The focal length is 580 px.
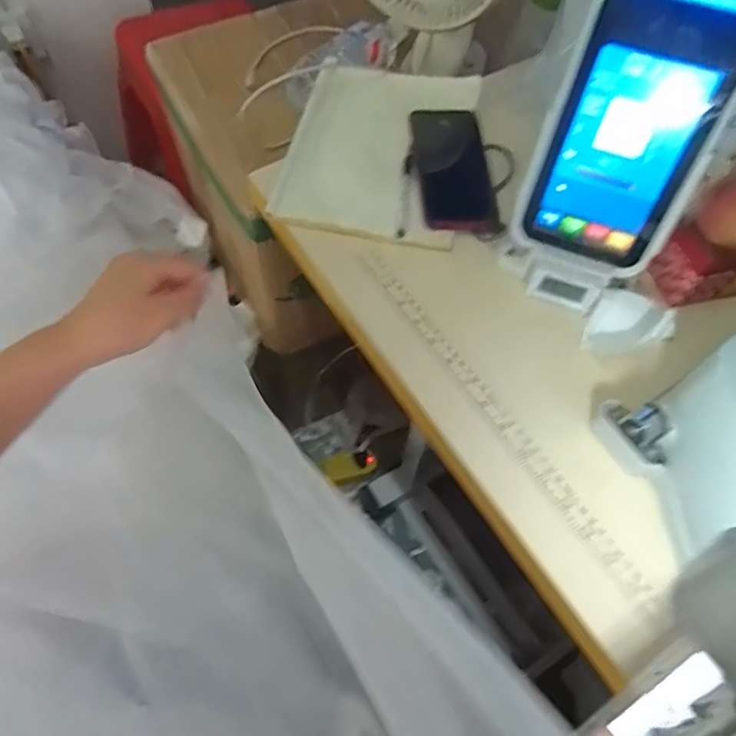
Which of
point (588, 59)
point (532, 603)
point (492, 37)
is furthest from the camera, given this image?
point (532, 603)

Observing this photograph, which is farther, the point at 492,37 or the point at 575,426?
the point at 492,37

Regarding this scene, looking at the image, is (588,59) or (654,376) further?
(654,376)

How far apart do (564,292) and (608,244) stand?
2.24 inches

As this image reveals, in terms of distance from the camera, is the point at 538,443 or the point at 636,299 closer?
the point at 538,443

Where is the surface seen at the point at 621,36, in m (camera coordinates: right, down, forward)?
(0.189, -0.246, 0.429)

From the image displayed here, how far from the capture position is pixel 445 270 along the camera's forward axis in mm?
573

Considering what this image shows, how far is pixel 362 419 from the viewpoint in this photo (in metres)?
1.209

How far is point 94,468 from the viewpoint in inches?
24.95

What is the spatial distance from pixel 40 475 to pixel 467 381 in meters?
0.459

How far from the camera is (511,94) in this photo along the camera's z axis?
0.636 meters

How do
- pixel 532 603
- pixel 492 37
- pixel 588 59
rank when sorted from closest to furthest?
1. pixel 588 59
2. pixel 492 37
3. pixel 532 603

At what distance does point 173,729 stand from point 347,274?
41.0 centimetres

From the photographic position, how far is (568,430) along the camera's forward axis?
0.492m

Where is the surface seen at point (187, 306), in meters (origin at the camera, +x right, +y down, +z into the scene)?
(-0.144, -0.049, 0.461)

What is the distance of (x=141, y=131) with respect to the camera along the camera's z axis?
4.287ft

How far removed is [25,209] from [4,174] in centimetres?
5.6

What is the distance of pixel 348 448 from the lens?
4.033 ft

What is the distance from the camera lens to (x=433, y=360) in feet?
1.752

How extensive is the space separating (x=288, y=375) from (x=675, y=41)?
749 millimetres

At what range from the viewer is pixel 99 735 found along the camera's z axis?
43.0 cm

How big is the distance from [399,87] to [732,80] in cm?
36.4

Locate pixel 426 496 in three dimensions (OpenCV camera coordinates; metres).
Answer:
(0.119, 0.264, 1.184)
